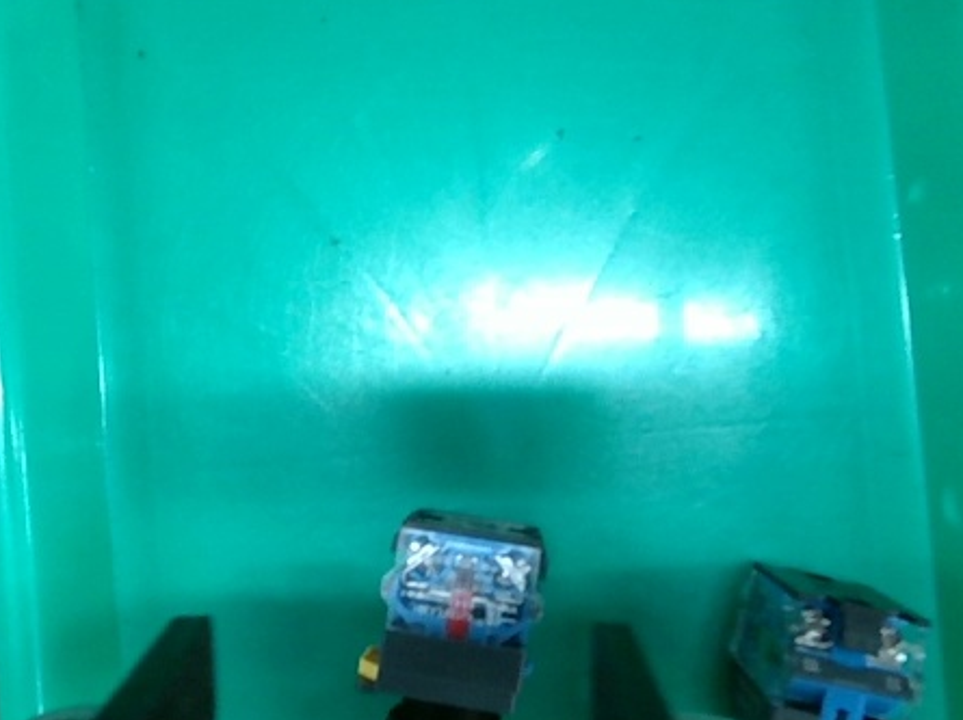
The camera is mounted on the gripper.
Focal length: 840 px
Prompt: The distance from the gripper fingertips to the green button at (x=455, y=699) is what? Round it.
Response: 3cm.

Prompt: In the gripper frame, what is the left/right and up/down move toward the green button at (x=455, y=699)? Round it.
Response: 1cm to the right, then 2cm down.

